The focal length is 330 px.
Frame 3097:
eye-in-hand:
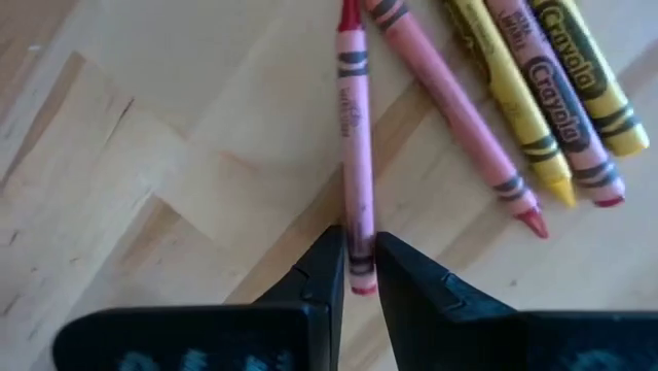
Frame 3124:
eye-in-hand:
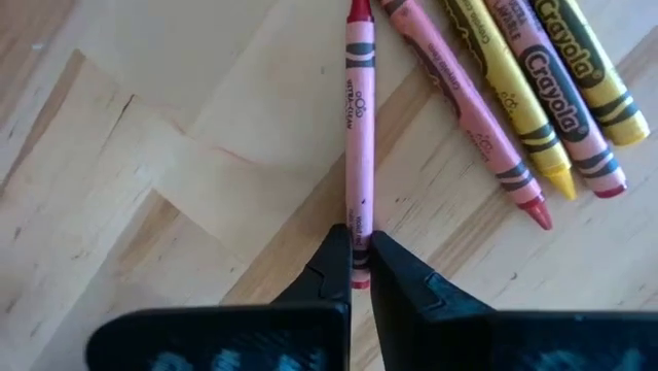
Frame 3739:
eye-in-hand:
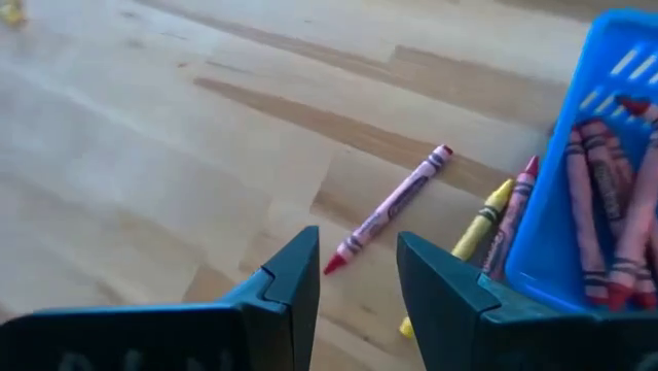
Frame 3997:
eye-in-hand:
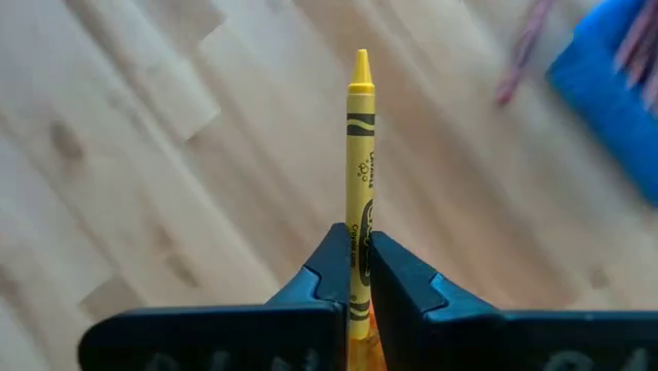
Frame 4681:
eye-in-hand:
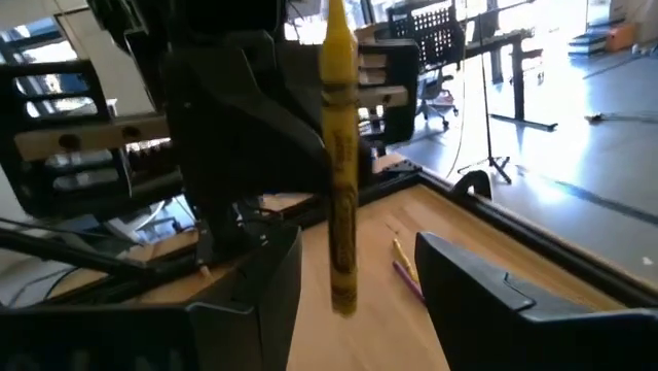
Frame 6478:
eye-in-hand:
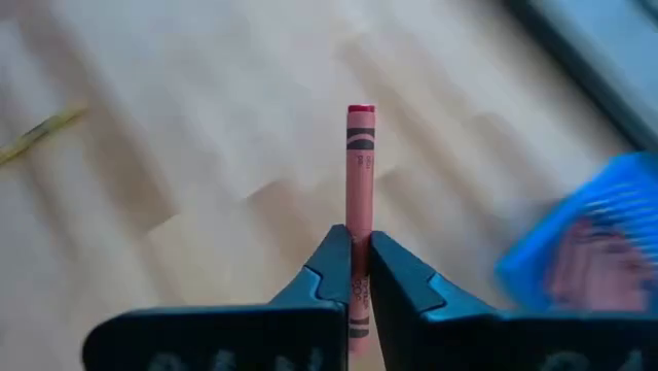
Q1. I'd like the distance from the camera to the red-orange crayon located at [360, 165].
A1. It's about 9.7 cm away.

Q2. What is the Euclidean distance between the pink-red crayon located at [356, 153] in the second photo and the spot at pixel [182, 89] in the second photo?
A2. Best guess: 5.2 cm.

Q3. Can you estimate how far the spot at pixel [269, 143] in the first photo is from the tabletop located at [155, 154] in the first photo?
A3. They're about 3.9 cm apart.

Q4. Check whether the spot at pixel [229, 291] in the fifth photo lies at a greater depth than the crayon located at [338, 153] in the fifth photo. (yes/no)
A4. No

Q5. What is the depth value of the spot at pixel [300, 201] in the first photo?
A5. Estimated at 11.0 cm.

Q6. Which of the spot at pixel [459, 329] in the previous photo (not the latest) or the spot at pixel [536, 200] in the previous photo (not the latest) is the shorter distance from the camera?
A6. The spot at pixel [459, 329] in the previous photo (not the latest), I think.

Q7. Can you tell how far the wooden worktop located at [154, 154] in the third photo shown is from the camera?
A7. Depth: 21.5 cm.

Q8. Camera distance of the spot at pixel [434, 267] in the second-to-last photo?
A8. About 9.0 cm.

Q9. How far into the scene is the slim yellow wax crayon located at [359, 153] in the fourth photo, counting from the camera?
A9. Its depth is about 9.1 cm.

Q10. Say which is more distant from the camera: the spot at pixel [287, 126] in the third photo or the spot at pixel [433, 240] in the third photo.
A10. The spot at pixel [287, 126] in the third photo lies farther out.

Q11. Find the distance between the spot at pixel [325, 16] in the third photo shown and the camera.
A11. 21.7 cm, roughly.

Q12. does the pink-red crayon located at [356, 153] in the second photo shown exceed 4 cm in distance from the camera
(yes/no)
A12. Yes

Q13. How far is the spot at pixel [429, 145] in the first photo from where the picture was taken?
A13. Roughly 10.2 cm.

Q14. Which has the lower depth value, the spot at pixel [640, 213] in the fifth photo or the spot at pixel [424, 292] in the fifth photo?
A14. The spot at pixel [424, 292] in the fifth photo, I think.

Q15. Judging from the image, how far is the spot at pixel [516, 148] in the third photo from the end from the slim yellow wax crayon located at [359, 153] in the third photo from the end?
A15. The distance is about 18.0 cm.

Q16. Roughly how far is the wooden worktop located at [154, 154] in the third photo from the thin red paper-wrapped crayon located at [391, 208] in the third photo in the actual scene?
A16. Somewhere around 15.5 cm.

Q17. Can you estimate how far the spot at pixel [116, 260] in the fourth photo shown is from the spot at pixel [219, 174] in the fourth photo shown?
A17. Best guess: 10.3 cm.

